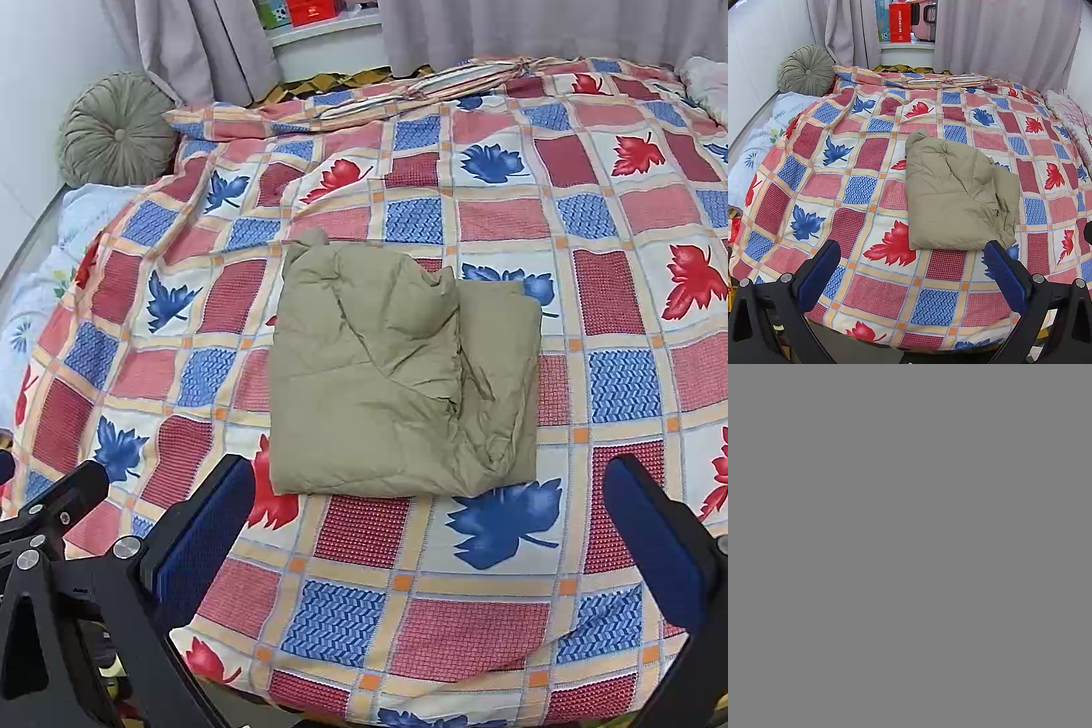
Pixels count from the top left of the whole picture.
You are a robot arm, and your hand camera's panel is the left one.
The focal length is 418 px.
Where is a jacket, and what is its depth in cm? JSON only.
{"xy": [399, 380], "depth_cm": 42.3}
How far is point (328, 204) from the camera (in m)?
0.712
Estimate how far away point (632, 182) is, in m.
0.662
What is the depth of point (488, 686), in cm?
31.1
